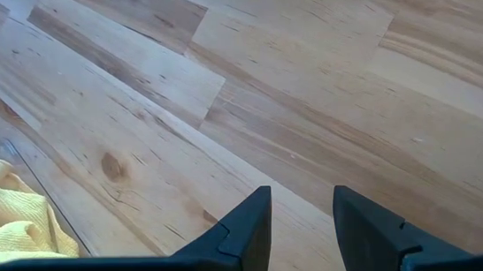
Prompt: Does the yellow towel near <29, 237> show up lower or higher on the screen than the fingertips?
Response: The yellow towel near <29, 237> is lower in the frame.

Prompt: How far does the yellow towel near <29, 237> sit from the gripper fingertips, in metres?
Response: Around 0.221 metres, I'd say.

